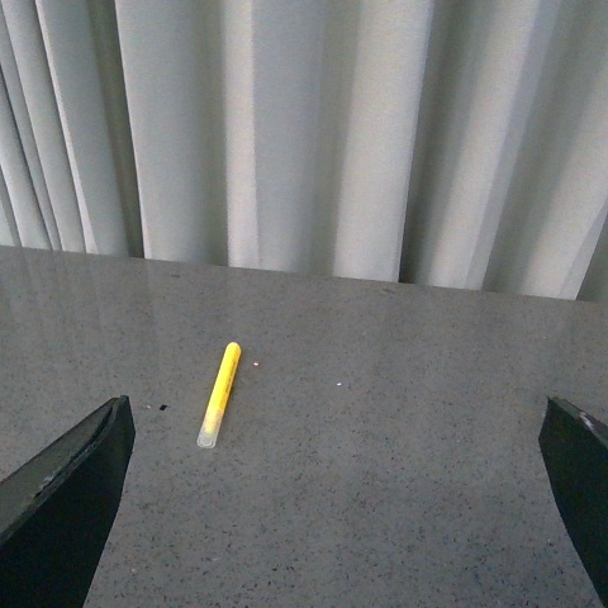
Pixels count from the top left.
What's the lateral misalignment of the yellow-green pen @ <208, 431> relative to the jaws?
left: 7 centimeters
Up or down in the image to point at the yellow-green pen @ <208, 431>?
down
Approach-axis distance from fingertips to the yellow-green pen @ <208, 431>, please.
24 centimeters
